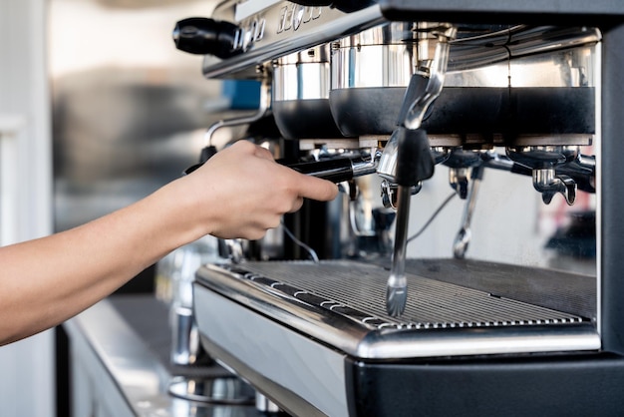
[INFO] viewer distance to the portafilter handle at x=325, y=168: 1.3 m
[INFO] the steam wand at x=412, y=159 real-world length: 0.2 m
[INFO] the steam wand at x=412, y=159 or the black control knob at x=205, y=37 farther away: The black control knob
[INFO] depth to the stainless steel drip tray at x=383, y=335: 1.2 m
